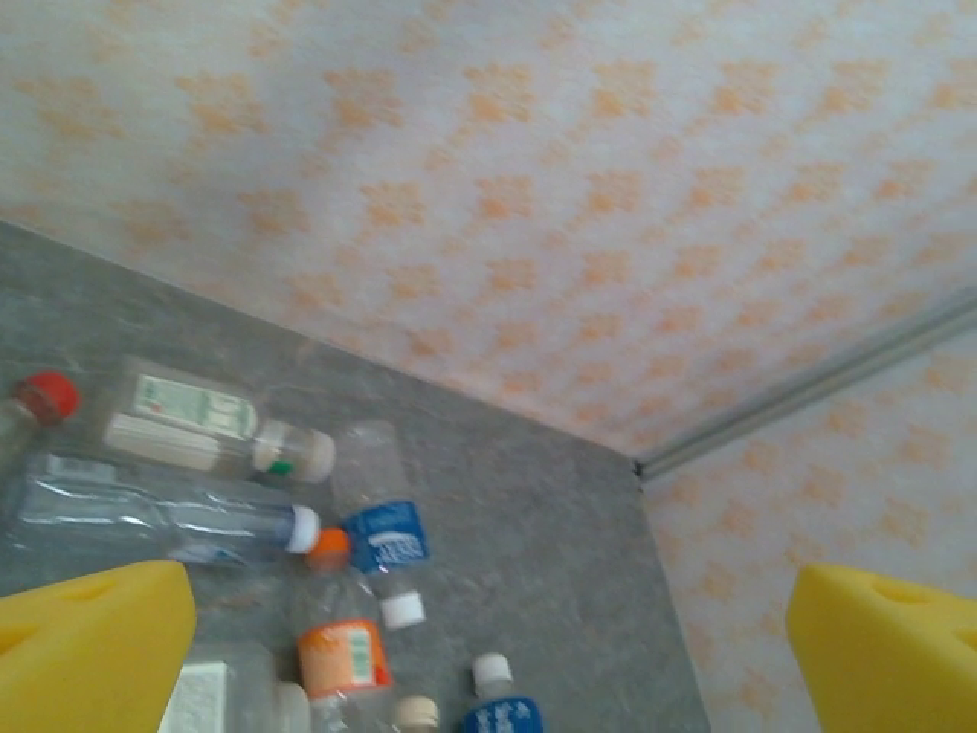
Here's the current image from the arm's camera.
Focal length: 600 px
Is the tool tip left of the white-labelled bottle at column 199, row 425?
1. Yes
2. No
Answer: 2
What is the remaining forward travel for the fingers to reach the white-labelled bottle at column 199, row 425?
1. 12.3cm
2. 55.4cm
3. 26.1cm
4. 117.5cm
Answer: 3
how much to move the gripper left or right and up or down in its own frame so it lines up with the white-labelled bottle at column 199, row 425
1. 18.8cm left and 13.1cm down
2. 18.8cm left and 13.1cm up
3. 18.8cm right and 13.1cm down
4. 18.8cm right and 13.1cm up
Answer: 1
